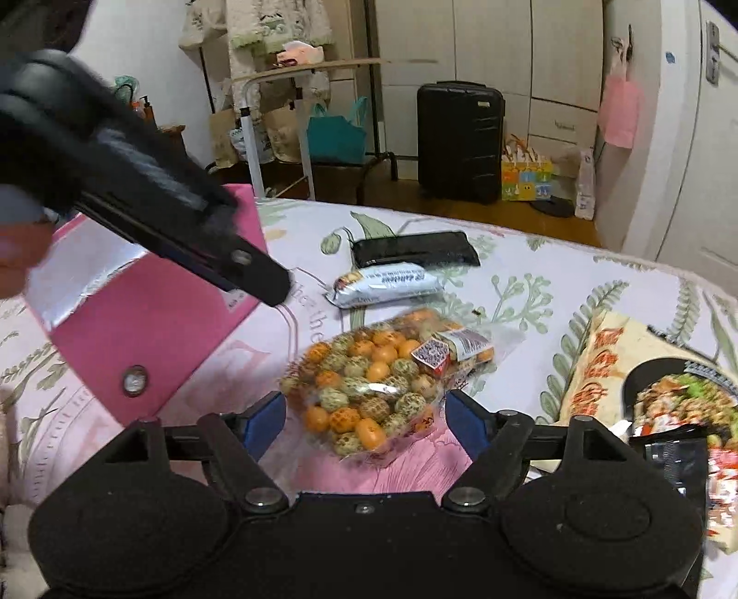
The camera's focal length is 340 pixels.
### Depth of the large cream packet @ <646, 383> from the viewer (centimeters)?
15.6

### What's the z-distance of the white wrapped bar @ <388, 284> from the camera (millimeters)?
278

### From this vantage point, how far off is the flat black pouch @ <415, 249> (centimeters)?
33.4

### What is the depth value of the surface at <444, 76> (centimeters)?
124.3

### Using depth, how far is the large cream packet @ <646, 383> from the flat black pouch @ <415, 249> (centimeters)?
24.2

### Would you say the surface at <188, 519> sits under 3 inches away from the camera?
Yep.

